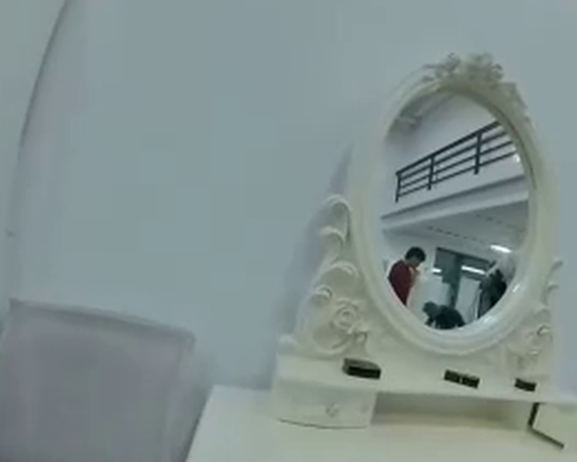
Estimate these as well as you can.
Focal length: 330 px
viewer distance to the spot at (560, 89) (meters) ... 0.822
foreground pick, the spot at (509, 337) vs the white armchair at (71, 425) ... white armchair at (71, 425)
distance camera to the spot at (354, 242) (meters) ... 0.663
the spot at (268, 306) observed depth (meters) ... 0.699
sensor-to-spot at (421, 228) distance (meters) ... 0.739
range to the spot at (383, 175) (meters) ... 0.734
the spot at (345, 239) depth (from camera) (meters) ... 0.664
real distance the white armchair at (71, 425) to the spot at (560, 89) (meters) ... 1.505
